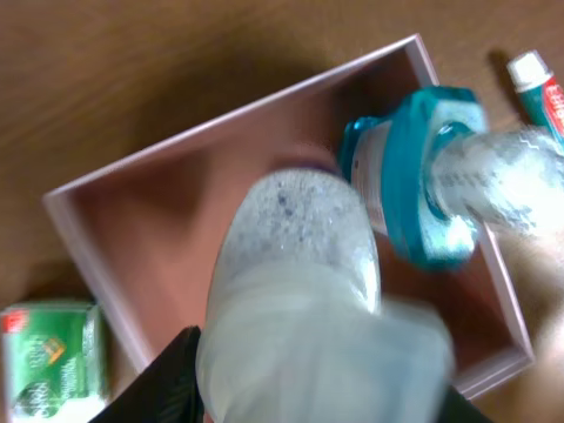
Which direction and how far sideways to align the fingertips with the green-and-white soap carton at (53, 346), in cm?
Left by 15.5 centimetres.
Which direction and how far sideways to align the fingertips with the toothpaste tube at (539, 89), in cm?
Right by 18.1 centimetres.
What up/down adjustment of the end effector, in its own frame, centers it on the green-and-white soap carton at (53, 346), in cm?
Down by 11.2 centimetres.
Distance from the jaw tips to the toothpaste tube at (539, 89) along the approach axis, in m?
Around 0.220 metres.
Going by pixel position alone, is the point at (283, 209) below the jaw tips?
No.
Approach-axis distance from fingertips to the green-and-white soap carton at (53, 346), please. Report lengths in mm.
Around 109 millimetres.
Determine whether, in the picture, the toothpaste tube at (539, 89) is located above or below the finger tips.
Above.
